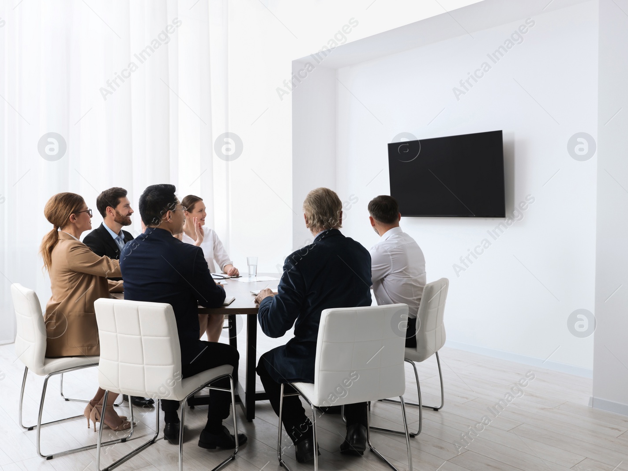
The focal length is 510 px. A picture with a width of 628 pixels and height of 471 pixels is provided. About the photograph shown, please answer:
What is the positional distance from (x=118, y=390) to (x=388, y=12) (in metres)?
3.70

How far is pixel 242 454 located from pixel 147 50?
4.31 meters

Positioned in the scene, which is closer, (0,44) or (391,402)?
(391,402)

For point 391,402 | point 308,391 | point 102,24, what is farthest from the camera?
point 102,24

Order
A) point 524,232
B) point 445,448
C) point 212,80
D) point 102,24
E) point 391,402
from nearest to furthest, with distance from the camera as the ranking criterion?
point 445,448, point 391,402, point 524,232, point 102,24, point 212,80

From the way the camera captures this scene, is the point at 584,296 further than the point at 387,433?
Yes

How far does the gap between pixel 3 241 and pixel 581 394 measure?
15.9 ft

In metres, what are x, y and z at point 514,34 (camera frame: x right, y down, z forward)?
(1.62, -1.63, 4.15)

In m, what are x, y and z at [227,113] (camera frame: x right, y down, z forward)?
(-1.02, -1.43, 6.02)

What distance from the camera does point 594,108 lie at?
3.71m

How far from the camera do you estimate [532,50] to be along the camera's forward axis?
4.05 m

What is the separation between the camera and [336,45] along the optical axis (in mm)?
4905

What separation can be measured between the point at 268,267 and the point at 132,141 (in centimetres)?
198

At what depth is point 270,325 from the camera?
2298mm

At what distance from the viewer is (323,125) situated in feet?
18.6

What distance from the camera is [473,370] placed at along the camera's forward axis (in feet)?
13.0

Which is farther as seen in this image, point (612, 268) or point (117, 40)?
point (117, 40)

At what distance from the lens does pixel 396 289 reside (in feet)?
9.56

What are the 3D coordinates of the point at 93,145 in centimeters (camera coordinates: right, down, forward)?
(-215, -89, 503)

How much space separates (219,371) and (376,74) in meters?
3.82

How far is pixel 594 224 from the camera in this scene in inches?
147

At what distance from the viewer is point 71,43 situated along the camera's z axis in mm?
4906

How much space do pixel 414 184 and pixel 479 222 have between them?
0.73 meters
